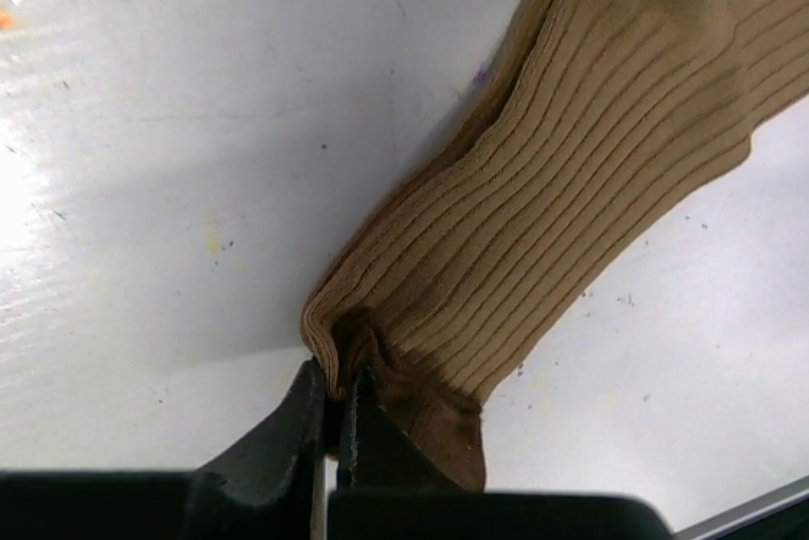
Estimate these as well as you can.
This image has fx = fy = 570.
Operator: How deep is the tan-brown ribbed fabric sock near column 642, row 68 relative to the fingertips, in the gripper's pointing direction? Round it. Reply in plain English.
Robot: Depth-wise, along the approach, the tan-brown ribbed fabric sock near column 642, row 68 lies in front of the fingers by 6 centimetres.
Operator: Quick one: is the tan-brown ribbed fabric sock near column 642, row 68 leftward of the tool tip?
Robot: no
